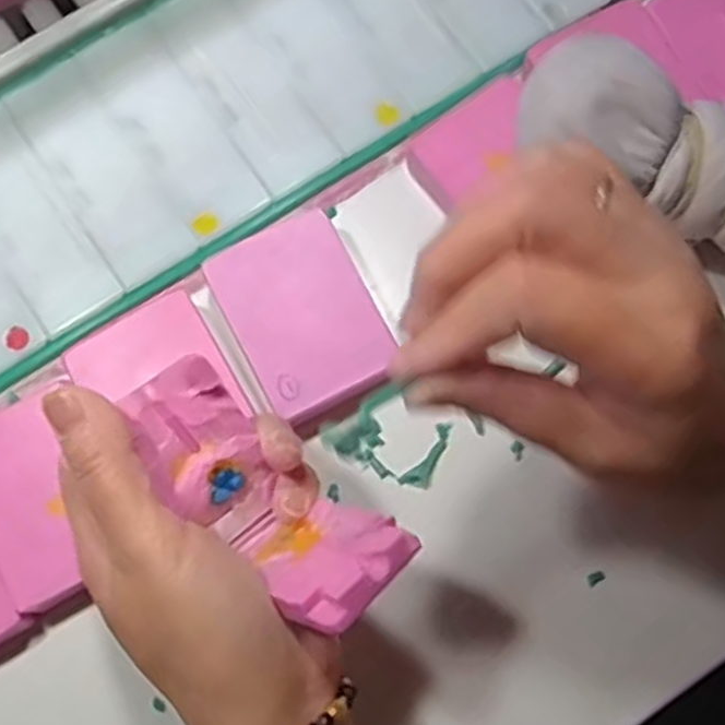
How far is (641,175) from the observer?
0.317 meters

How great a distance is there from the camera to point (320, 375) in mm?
349

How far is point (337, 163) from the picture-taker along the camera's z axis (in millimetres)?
388

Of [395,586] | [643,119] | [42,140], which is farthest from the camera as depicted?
[42,140]

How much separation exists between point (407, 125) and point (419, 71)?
2.7 centimetres

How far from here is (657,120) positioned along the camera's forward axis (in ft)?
1.022

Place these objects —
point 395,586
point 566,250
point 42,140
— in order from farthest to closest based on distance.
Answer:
1. point 42,140
2. point 395,586
3. point 566,250

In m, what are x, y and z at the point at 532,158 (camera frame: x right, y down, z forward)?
(0.044, -0.052, 0.219)

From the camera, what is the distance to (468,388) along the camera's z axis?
23.2 centimetres

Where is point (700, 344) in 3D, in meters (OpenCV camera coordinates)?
(0.085, -0.004, 0.212)

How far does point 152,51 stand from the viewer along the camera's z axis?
0.401 meters

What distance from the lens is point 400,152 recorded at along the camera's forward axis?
1.280ft

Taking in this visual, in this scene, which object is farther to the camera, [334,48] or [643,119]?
[334,48]

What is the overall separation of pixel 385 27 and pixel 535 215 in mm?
231

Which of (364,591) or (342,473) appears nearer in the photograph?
(364,591)

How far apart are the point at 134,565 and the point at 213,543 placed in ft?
0.082

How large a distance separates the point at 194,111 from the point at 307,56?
0.192ft

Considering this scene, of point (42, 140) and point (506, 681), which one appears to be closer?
point (506, 681)

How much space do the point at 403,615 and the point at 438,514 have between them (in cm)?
4.3

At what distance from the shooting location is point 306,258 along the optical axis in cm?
36.0

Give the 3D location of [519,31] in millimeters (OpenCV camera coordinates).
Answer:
(73, -154, 403)

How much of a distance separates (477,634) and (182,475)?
0.462 ft

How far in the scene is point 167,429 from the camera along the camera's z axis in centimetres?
28.5
